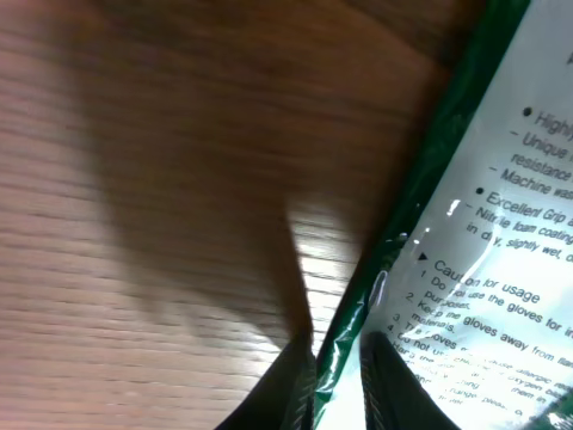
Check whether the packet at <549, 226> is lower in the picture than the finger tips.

No.

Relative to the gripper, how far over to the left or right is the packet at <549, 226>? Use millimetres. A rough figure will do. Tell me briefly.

45 millimetres to the right, approximately.

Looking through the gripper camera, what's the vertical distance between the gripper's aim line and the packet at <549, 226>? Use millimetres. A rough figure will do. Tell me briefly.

About 36 millimetres up.

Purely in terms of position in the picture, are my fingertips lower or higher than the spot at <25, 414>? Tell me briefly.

The fingertips are higher in the picture.

